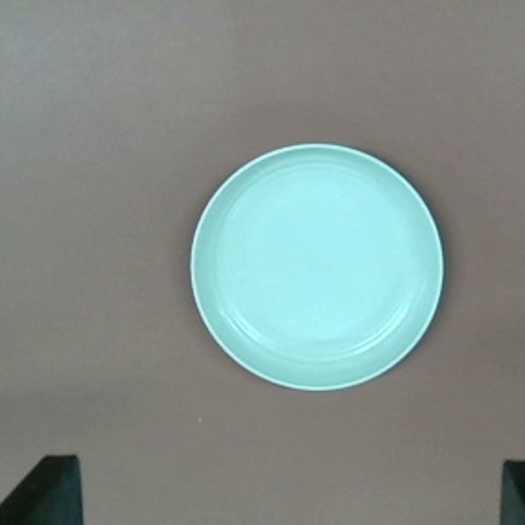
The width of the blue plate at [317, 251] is 7.8 inches.
